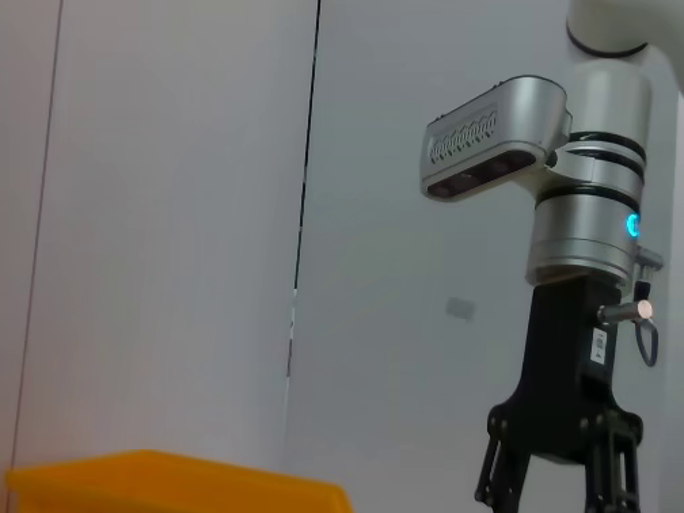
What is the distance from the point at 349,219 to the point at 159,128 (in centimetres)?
29.4

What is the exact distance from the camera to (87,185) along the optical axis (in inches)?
25.69

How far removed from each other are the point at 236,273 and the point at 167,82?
0.216m

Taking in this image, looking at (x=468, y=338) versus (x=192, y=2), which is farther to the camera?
(x=468, y=338)

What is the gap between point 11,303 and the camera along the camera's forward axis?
588 mm

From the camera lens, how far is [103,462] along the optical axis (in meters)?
0.610

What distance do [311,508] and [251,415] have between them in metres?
0.338

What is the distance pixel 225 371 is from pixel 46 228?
289 mm

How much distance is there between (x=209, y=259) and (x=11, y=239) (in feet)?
0.820

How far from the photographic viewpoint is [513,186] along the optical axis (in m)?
0.896

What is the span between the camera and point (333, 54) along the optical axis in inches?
39.01

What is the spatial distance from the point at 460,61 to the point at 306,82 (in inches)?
7.13

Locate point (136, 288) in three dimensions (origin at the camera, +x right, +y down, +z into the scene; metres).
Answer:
(-0.179, 0.028, 0.712)

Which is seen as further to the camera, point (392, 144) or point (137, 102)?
point (392, 144)

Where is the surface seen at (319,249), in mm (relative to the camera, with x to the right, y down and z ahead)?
(-26, -9, 970)

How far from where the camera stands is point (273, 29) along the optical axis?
35.66 inches

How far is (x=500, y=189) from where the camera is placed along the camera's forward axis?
2.955 feet

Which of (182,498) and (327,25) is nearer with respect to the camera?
(182,498)

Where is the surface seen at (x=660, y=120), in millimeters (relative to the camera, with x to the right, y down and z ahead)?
(320, -138, 857)

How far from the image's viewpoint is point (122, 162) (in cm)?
69.0

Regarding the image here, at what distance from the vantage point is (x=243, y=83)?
85.6 centimetres

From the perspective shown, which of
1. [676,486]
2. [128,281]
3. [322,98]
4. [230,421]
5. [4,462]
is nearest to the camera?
[4,462]

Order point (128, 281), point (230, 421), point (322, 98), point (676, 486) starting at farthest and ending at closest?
point (676, 486) > point (322, 98) > point (230, 421) > point (128, 281)
